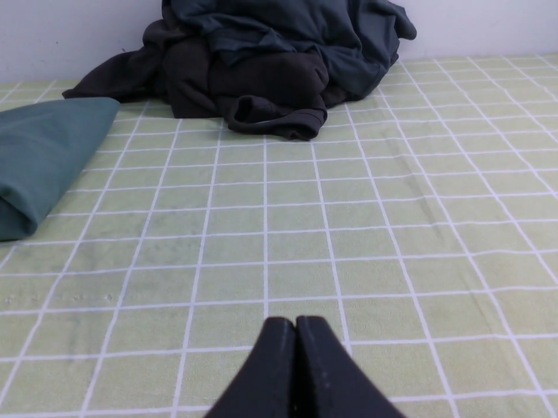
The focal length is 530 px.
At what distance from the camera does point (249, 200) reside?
0.46 m

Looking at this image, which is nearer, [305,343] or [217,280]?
[305,343]

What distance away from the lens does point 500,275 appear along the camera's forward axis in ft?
1.19

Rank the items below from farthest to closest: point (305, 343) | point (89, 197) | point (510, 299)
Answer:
point (89, 197)
point (510, 299)
point (305, 343)

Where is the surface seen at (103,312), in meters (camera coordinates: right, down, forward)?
(-0.116, 0.069, 0.348)

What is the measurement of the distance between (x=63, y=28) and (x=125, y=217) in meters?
0.38

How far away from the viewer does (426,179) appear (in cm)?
47.4

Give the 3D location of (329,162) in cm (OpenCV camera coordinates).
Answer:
(4.9, -4.5, 51.1)

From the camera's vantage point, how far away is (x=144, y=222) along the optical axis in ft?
1.44

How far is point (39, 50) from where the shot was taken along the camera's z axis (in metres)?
0.71

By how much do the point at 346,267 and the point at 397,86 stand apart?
36.6 cm

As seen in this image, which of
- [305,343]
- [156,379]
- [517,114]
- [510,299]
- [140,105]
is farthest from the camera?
[140,105]

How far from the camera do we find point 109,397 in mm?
290

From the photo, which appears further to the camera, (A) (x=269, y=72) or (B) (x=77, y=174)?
(A) (x=269, y=72)

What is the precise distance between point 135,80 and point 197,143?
0.14 metres

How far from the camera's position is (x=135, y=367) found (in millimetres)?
308

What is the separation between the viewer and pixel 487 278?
1.179 feet

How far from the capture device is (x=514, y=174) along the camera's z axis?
0.47m

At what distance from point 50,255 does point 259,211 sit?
167 millimetres

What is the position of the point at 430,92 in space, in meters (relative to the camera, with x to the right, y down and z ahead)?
(0.185, -0.142, 0.648)

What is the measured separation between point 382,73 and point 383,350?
0.41 m

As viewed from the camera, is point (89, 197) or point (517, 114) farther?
point (517, 114)

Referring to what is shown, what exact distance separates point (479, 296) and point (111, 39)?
578mm
